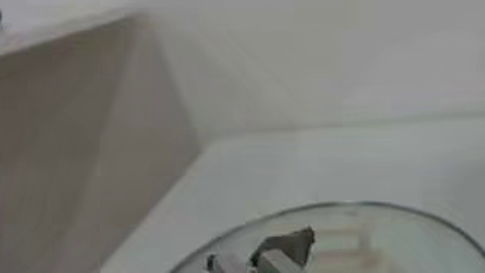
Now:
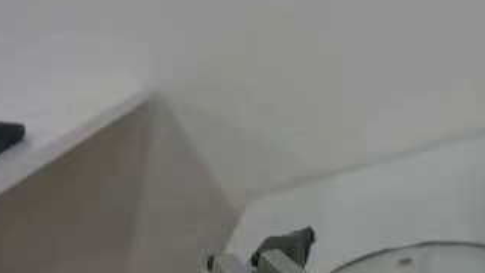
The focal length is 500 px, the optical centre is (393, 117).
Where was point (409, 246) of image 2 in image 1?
[360, 205]
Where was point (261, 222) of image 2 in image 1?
[220, 163]
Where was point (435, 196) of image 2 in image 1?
[395, 163]
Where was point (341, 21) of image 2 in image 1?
out of view
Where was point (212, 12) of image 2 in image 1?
out of view
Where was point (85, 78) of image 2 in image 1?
out of view
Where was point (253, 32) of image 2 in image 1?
out of view
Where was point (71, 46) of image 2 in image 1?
out of view
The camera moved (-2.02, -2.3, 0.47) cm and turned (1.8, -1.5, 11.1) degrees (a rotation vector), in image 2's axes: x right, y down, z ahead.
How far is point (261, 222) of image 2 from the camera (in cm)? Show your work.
Same point in image 1: (220, 163)
Lens distortion: small
Without the rotation = (220, 163) rotated by (-1.8, 1.5, -11.1) degrees = (247, 209)
Disparity in x = 247 - 261 = -14 px
Pixels from centre = 247 - 393 = -146 px
Depth = (focal length · move right - pixels from centre · move ahead) / disparity = (500 · (-2.02) - (-146) · 0.47) / (-14) = (-1010 - (-68.62)) / (-14) = -941.38 / (-14) = 67.2 cm
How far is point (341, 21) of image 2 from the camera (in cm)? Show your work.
Same point in image 1: out of view, so can't triangulate
Depth by eye ≈ 68.3 cm
